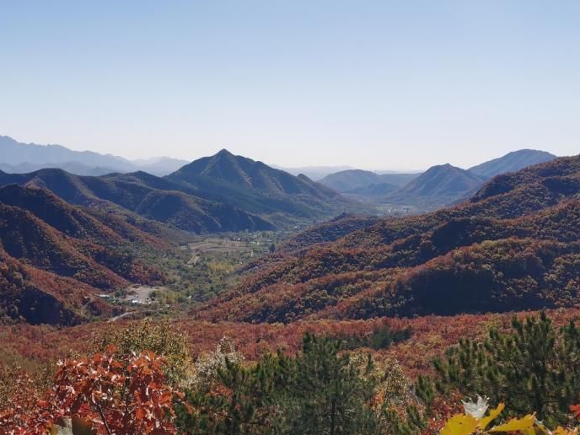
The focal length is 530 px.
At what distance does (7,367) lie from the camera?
3282 cm

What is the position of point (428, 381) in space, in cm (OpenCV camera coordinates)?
(322, 393, 1414)

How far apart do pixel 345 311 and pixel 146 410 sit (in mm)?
68021

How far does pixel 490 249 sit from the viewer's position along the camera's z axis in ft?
252

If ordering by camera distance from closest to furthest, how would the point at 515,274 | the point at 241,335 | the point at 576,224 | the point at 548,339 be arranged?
the point at 548,339 < the point at 241,335 < the point at 515,274 < the point at 576,224

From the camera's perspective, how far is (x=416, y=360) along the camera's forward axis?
37.0 meters

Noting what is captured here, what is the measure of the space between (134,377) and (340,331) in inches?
1876

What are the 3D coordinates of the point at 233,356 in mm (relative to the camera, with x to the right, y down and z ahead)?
(-2880, 6480, 25638)

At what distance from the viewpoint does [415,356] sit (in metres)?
38.7

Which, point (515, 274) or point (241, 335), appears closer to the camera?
point (241, 335)

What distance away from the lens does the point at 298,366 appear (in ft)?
45.8

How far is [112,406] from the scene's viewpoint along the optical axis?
506 centimetres

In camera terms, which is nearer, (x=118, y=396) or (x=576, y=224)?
(x=118, y=396)

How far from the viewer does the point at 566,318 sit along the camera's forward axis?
151 feet

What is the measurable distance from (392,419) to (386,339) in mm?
32900

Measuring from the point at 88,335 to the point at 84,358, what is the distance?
53.1m

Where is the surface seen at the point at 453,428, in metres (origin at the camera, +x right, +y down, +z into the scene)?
(0.67, 0.90, 2.54)

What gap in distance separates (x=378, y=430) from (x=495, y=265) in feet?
206

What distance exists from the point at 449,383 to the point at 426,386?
646 mm

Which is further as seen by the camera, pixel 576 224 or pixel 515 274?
pixel 576 224

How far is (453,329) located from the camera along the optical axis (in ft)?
159

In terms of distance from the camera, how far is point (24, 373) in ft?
71.7

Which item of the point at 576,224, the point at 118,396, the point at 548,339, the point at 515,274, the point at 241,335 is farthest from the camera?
the point at 576,224
